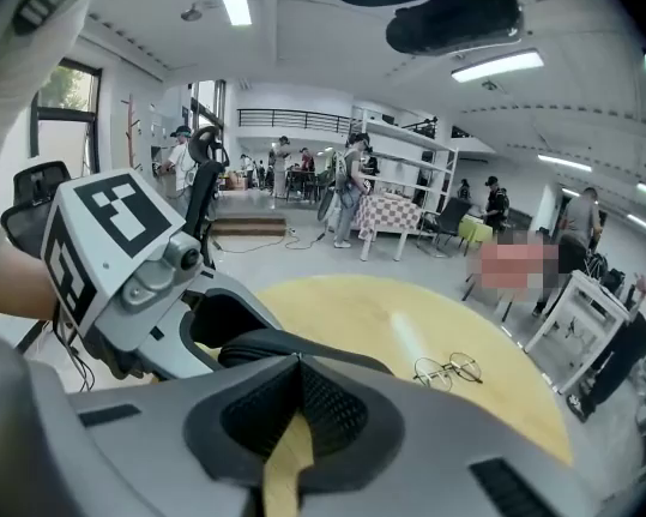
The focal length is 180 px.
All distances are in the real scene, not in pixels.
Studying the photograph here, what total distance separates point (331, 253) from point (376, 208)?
82.0cm

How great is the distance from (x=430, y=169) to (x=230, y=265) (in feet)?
12.91

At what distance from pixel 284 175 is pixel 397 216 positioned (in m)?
3.44

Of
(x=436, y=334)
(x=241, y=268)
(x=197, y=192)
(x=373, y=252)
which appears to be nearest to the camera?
(x=436, y=334)

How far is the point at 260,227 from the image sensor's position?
2799 millimetres

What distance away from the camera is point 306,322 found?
27.2 centimetres

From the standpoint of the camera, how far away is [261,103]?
5646 millimetres

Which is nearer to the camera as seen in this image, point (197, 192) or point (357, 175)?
point (197, 192)

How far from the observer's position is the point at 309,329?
0.851 feet

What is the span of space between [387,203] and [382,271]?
79.0cm

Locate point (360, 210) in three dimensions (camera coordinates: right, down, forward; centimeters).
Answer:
(47.3, -60.6, 223.7)

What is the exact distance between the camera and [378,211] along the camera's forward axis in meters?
1.99

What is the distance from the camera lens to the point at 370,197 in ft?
6.54

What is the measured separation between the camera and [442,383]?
18.9 centimetres

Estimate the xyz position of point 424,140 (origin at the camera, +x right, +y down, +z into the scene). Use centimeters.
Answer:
(182.4, -206.7, 269.7)

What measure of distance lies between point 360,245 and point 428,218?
1641 millimetres

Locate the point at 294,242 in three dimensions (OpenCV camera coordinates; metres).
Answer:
(-0.417, -0.230, 2.579)

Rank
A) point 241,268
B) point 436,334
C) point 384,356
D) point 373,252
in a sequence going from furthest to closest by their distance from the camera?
point 373,252, point 241,268, point 436,334, point 384,356

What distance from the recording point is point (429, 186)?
3.52m

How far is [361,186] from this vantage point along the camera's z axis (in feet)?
6.77

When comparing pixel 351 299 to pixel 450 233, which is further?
pixel 450 233

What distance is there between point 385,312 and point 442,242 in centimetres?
413.0

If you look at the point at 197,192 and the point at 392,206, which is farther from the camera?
the point at 392,206
